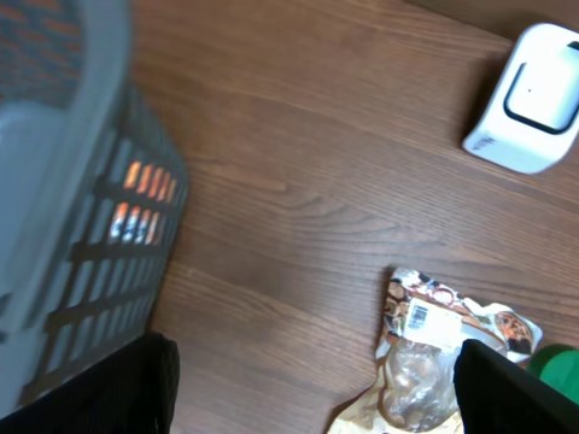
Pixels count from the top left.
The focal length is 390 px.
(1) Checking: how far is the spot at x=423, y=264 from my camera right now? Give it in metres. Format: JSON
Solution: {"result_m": 0.424}
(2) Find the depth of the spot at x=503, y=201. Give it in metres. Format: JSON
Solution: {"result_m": 0.427}
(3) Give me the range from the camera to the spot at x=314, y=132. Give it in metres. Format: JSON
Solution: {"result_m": 0.445}
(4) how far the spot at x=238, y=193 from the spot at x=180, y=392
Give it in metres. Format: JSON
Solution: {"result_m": 0.221}
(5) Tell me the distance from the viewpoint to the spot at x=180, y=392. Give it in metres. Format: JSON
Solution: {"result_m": 0.421}
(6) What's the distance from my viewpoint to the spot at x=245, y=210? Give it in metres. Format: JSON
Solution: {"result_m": 0.439}
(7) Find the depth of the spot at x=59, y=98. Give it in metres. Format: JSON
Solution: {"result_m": 0.425}
